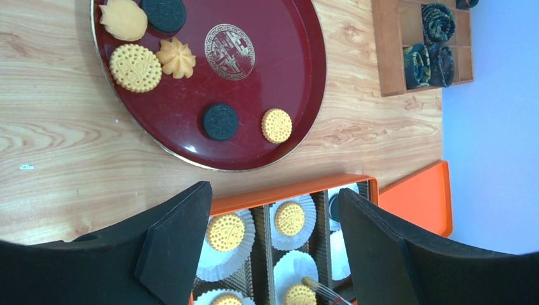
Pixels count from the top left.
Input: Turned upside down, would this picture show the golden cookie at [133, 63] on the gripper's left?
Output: no
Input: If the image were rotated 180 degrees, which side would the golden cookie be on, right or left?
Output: right
